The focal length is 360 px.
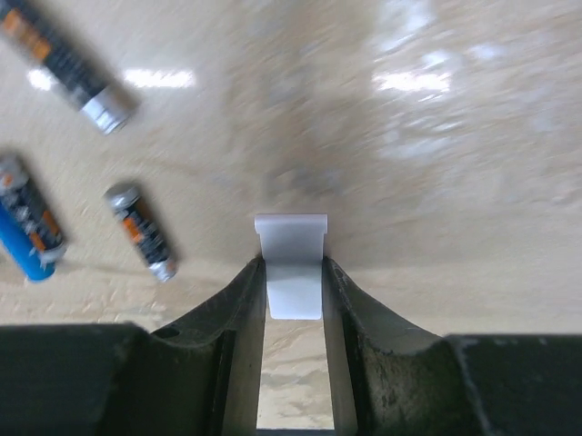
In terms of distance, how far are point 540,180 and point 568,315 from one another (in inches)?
3.60

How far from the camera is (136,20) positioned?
0.090 meters

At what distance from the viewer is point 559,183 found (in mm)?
121

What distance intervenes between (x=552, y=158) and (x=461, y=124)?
0.035 metres

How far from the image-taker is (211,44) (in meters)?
0.094

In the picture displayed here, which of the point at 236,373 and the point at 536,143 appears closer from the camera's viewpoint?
the point at 236,373

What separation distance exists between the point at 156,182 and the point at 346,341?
0.275 ft

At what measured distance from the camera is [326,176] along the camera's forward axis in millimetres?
121

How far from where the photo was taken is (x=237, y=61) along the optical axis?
97mm

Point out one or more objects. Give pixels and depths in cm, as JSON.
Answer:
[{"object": "batteries", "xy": [141, 232], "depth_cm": 12.6}]

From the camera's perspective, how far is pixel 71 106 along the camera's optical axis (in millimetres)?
105

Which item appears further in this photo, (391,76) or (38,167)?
(38,167)

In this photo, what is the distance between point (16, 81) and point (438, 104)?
0.121 m

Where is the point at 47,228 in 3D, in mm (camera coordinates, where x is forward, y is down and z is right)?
(129, 2, -92)

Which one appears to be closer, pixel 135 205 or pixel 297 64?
pixel 297 64

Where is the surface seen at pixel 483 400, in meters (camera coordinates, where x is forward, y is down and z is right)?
(0.030, 0.015, 0.016)

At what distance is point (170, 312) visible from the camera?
0.564 feet

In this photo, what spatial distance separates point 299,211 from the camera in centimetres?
13.1
